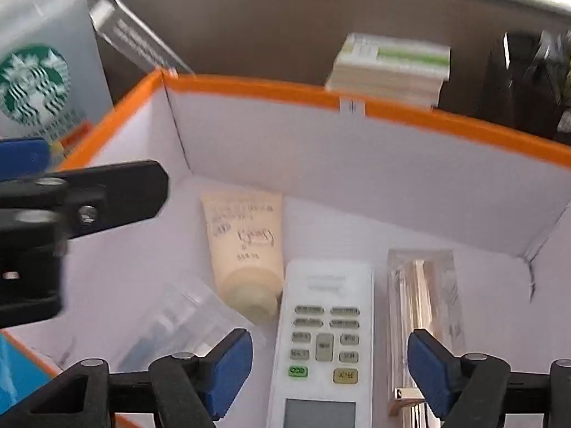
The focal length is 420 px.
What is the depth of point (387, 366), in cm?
22.5
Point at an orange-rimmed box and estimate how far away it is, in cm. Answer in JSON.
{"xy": [368, 176], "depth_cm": 26.9}
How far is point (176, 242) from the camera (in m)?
0.295
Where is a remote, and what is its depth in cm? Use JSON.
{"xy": [337, 344], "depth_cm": 22.2}
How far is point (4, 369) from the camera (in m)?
0.234
